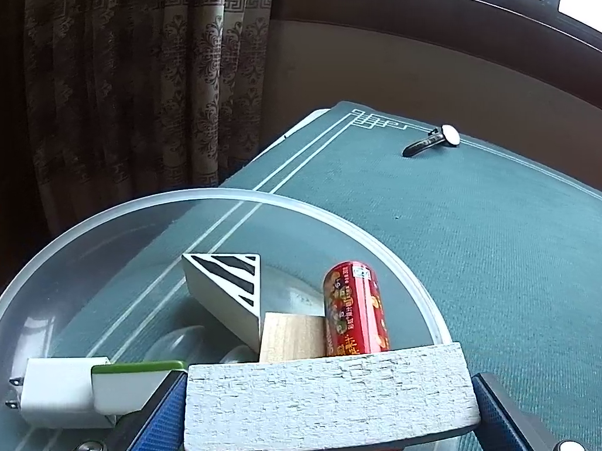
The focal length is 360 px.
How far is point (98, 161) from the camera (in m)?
0.69
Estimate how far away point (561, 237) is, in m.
0.30
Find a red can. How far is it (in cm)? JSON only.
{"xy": [355, 310], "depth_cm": 15.4}
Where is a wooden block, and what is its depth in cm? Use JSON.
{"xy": [291, 339], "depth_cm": 16.3}
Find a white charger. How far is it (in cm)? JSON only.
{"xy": [57, 392], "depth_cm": 11.1}
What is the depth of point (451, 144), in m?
0.43
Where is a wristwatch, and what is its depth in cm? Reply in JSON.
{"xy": [437, 140], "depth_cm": 40.0}
